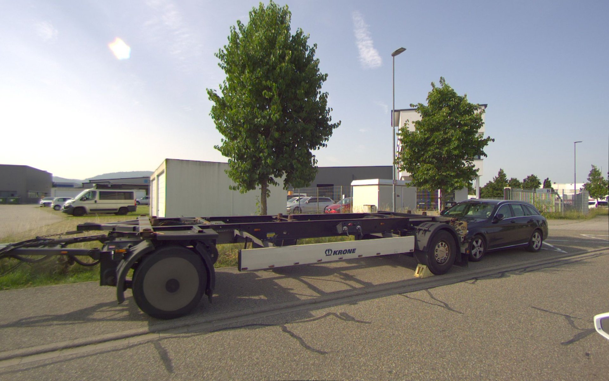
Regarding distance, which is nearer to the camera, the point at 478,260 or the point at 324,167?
the point at 478,260

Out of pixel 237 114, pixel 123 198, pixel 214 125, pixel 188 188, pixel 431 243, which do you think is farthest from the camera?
pixel 123 198

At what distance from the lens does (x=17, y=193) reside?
61.4 metres

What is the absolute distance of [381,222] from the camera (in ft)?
20.9

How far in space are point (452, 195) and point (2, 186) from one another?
83.2m

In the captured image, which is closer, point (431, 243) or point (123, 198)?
point (431, 243)

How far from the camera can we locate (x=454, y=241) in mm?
6766

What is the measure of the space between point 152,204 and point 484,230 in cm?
1793

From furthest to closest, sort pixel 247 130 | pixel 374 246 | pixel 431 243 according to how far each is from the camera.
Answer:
pixel 247 130 > pixel 431 243 > pixel 374 246

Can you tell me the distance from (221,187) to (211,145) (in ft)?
24.4

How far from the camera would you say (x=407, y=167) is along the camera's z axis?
11.7 meters

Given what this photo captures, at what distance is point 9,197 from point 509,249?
7891 cm

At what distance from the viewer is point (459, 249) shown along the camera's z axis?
6910 mm

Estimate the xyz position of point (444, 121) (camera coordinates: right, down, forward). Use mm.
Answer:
(5122, -2557, 11611)

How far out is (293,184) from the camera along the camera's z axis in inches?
295

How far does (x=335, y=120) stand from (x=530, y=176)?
56.5 meters

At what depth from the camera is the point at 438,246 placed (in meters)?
6.41

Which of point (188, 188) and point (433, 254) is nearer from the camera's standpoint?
point (433, 254)

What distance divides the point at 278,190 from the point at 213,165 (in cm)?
354

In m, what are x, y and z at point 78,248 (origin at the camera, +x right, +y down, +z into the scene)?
(-4.51, 1.05, 6.18)

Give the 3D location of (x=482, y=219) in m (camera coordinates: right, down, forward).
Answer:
(4.53, 0.67, 8.08)

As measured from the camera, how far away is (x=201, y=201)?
14574 millimetres

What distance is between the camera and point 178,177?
14.1 m
